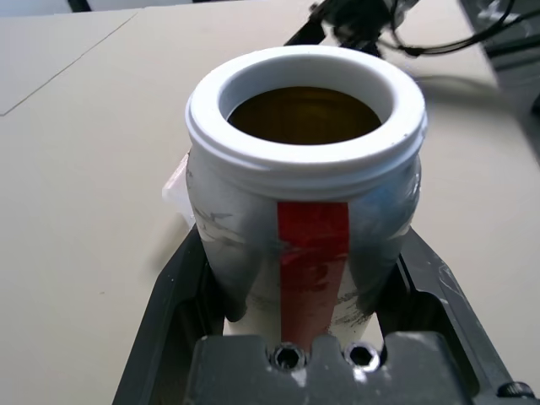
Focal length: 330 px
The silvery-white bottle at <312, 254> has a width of 49 mm.
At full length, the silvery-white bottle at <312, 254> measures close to 77 mm.
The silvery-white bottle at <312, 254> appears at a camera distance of 64 mm.
